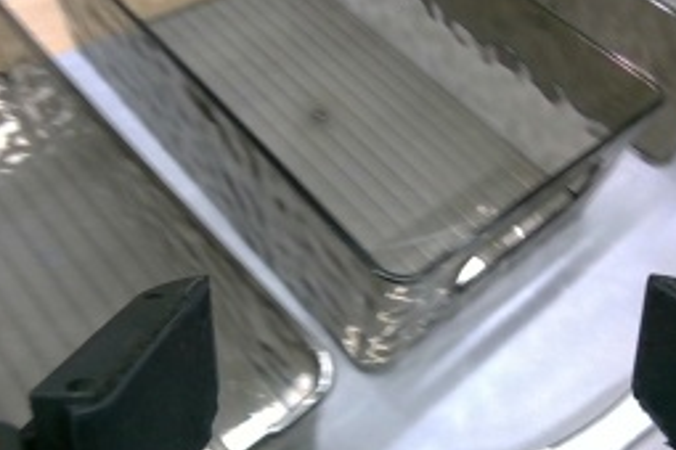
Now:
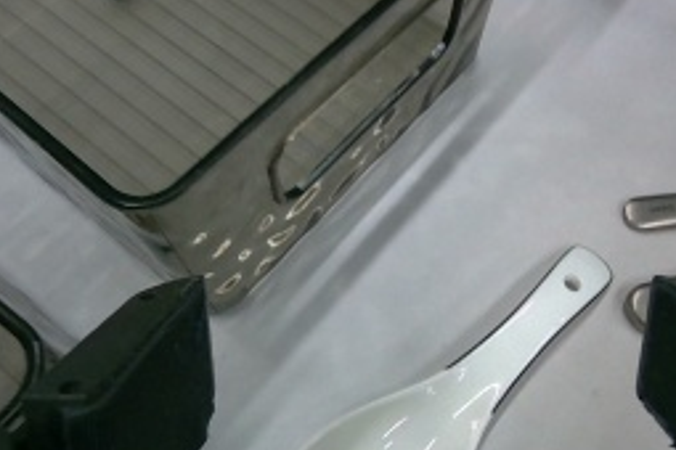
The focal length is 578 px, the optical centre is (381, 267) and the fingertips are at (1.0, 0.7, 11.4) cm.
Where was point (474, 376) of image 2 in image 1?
out of view
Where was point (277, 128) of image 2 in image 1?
[481, 241]
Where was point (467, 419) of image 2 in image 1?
out of view
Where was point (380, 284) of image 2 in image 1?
[497, 373]
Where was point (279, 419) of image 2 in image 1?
out of view
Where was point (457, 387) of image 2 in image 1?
out of view
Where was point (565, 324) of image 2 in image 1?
[642, 434]
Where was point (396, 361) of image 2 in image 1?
[506, 435]
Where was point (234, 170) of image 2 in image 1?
[450, 266]
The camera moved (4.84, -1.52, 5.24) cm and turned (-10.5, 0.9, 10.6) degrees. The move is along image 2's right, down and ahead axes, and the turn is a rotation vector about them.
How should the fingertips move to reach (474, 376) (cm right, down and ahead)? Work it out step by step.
Match in image 1: out of view, so can't triangulate
Estimated depth: about 17.2 cm
Right of the camera = (x - centre x) * depth / focal length = (474 - 381) * 17.2 / 578 = 2.8 cm
Down from the camera = (y - centre y) * depth / focal length = (376 - 267) * 17.2 / 578 = 3.2 cm
From the fingertips = (right, down, depth) - fingertips = (2.8, 3.2, 17.2) - (1.0, 0.7, 11.4) = (1.8, 2.5, 5.8) cm
Is that point where the fingertips would close? no
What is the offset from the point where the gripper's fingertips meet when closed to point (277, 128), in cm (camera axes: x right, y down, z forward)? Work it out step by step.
Match in image 1: (481, 241)
Lens distortion: small
With the camera's turn undone = (481, 241) rotated by (10.5, -0.9, -10.6) degrees = (458, 116)
Shift in x = 458 - 277 = 181 px
Pixels from centre = 458 - 381 = 77 px
Depth = (focal length * move right - pixels from centre * move ahead) / shift = (578 * 4.84 - 77 * 5.24) / 181 = (2797.52 - 403.48) / 181 = 2394.04 / 181 = 13.2 cm
Right of the camera = (x - centre x) * depth / focal length = (277 - 381) * 13.2 / 578 = -2.4 cm
Down from the camera = (y - centre y) * depth / focal length = (128 - 267) * 13.2 / 578 = -3.2 cm
From the fingertips = (right, down, depth) - fingertips = (-2.4, -3.2, 13.2) - (1.0, 0.7, 11.4) = (-3.4, -3.9, 1.8) cm
Is that point where the fingertips would close? no
